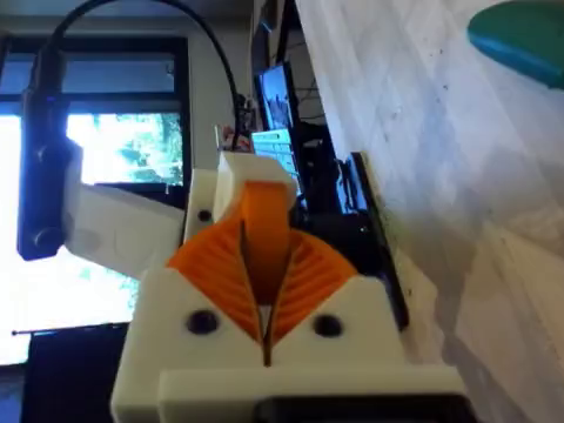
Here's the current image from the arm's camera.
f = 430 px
**How far back from the lens is the spot at column 80, row 294 (m)? Round it. Answer in JSON.**
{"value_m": 2.5}

**Seen from the camera, which is farther off, the spot at column 27, row 237 or the spot at column 165, row 126? Answer in JSON.**
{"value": "spot at column 165, row 126"}

**Depth of the spot at column 344, row 196 from the viewer (m)? Round it. Answer in JSON.**
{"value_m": 0.5}

**Depth estimate for the spot at column 2, row 217, please. Answer in m. Round it. Answer in JSON.**
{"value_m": 2.5}

**Out of the spot at column 195, row 69 and the spot at column 532, row 330, which is closer in? Answer in JSON.**
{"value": "spot at column 532, row 330"}

